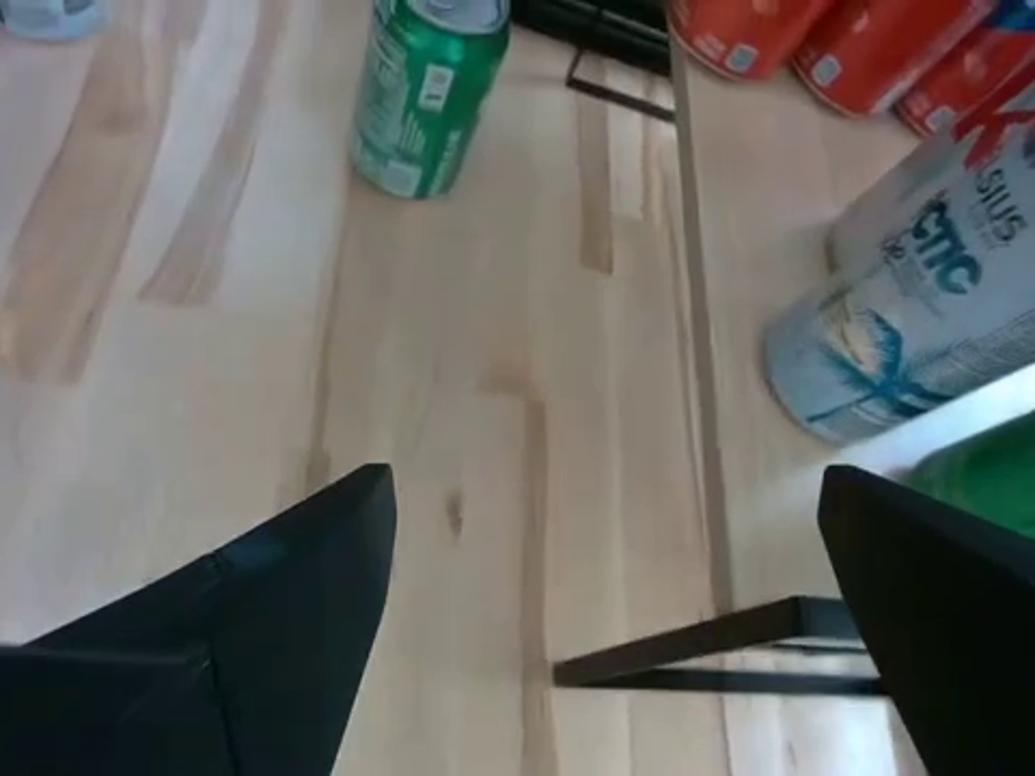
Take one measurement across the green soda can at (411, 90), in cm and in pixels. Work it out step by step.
Real size ≈ 5.9 cm
Endpoints: (363, 81), (482, 104)
Size in the image = √((482 - 363)² + (104 - 81)²) = 121 px
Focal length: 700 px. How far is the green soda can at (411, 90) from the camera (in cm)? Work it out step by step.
Depth = focal length · real size / size in the image = 700 · 5.9 / 121 = 34.1 cm
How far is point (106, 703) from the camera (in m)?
0.05
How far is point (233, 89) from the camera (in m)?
0.40
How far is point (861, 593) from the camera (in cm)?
9.5
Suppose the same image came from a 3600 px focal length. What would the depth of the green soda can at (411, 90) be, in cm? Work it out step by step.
Depth = focal length · real size / size in the image = 3600 · 5.9 / 121 = 175.5 cm
